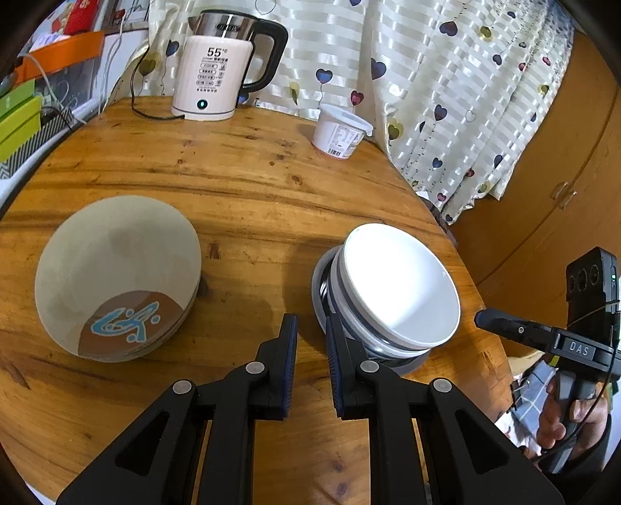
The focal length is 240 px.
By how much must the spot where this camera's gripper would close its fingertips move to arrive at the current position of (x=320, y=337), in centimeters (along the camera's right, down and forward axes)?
(1.0, 3.2, 7.0)

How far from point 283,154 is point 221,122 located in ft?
0.534

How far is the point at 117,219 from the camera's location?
15.7 centimetres

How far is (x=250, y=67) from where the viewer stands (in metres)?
0.407

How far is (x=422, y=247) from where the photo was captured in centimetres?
19.9

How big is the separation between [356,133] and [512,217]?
0.836 meters

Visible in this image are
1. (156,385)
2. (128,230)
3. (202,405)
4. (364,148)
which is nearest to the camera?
(202,405)

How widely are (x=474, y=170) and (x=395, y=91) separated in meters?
0.537

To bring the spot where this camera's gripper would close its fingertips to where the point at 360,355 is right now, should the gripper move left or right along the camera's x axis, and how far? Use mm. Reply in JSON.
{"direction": "right", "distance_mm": 21}

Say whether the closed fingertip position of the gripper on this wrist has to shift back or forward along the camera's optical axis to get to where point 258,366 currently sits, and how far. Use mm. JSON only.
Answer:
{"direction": "back", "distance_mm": 52}

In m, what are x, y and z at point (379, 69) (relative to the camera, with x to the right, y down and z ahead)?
(0.185, -0.501, 0.456)

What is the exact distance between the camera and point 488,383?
231 millimetres

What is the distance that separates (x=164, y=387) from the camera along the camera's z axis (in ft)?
0.417

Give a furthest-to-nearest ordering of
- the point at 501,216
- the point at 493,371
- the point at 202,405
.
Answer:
the point at 501,216 > the point at 493,371 > the point at 202,405

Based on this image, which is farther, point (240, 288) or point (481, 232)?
point (481, 232)

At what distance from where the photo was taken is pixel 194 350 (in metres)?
0.153

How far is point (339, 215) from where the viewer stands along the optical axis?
0.325 m

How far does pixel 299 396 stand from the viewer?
0.527 ft

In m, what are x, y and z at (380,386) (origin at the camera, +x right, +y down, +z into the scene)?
(0.023, 0.041, 0.067)

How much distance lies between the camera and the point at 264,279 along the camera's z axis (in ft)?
0.713

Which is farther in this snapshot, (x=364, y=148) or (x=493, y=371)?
(x=364, y=148)

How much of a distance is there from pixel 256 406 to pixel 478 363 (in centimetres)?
32.7

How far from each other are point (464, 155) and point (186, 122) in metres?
0.961

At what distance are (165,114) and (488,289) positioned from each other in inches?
49.81

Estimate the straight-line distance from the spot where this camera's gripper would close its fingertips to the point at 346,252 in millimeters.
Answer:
57

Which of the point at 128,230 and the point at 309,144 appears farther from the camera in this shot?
the point at 309,144

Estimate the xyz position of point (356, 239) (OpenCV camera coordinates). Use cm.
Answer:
(3.5, -1.6, 17.5)
